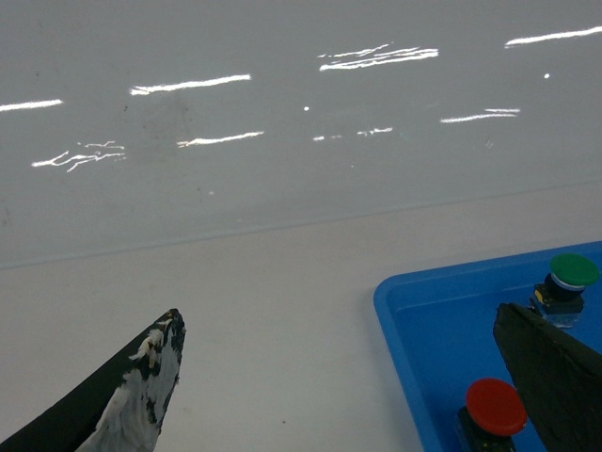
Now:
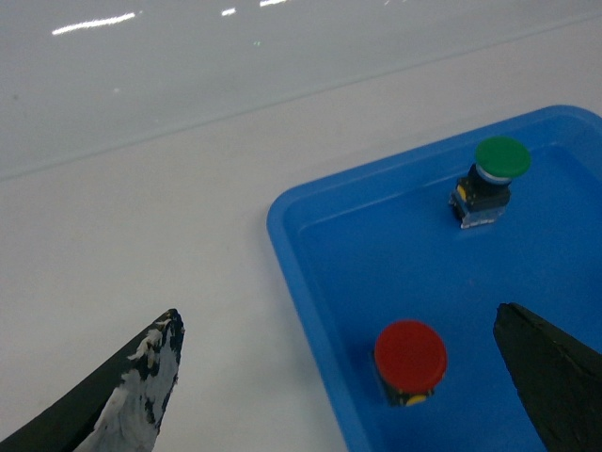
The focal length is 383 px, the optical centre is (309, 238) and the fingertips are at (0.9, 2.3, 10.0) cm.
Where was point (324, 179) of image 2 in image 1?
[419, 272]
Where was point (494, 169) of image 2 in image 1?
[567, 277]
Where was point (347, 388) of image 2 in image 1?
[438, 435]
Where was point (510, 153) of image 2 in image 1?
[581, 267]
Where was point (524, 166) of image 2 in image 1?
[594, 277]
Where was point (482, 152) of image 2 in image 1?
[556, 263]
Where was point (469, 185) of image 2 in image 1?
[546, 291]
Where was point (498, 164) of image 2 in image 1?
[570, 273]
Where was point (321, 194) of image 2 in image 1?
[418, 283]
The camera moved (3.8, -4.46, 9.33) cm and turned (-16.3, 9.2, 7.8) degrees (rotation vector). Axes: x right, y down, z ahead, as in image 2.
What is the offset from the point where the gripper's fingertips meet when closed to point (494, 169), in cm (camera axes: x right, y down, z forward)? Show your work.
In image 1: (567, 277)
Lens distortion: small
With the camera's turn undone = (567, 277) rotated by (16.3, -9.2, -7.8) degrees = (486, 139)
Parallax in y = 139 - 169 = -30 px
Pixels from centre = 139 - 238 = -99 px
Depth = (focal length * move down - pixels from centre * move ahead) / parallax = (383 * (-4.46) - (-99) * 9.33) / (-30) = (-1708.18 - (-923.67)) / (-30) = -784.51 / (-30) = 26.2 cm
Right of the camera = (x - centre x) * depth / focal length = (494 - 309) * 26.2 / 383 = 12.7 cm
Down from the camera = (y - centre y) * depth / focal length = (169 - 238) * 26.2 / 383 = -4.7 cm
Offset = (right, down, depth) - fingertips = (12.7, -4.7, 26.2) - (0.9, 2.3, 10.0) = (11.8, -7.0, 16.2) cm
Between the fingers? no
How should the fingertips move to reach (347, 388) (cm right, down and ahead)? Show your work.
In image 1: (438, 435)
Lens distortion: small
With the camera's turn undone = (438, 435) rotated by (16.3, -9.2, -7.8) degrees = (379, 295)
Parallax in y = 295 - 388 = -93 px
Pixels from centre = 295 - 238 = 57 px
Depth = (focal length * move down - pixels from centre * move ahead) / parallax = (383 * (-4.46) - 57 * 9.33) / (-93) = (-1708.18 - 531.81) / (-93) = -2239.99 / (-93) = 24.1 cm
Right of the camera = (x - centre x) * depth / focal length = (347 - 309) * 24.1 / 383 = 2.4 cm
Down from the camera = (y - centre y) * depth / focal length = (388 - 238) * 24.1 / 383 = 9.4 cm
Offset = (right, down, depth) - fingertips = (2.4, 9.4, 24.1) - (0.9, 2.3, 10.0) = (1.5, 7.1, 14.1) cm
Between the fingers? no
